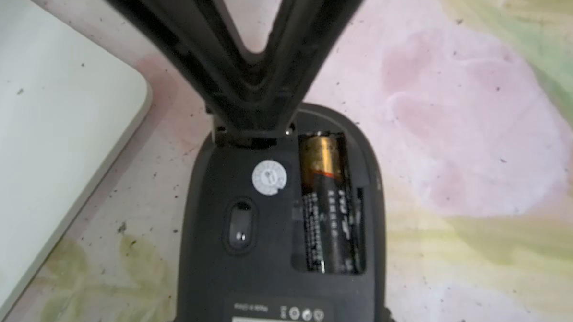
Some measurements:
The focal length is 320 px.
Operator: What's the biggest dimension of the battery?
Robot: ~0.038 meters
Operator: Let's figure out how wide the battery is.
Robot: ~0.014 meters
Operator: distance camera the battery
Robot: ~0.097 meters
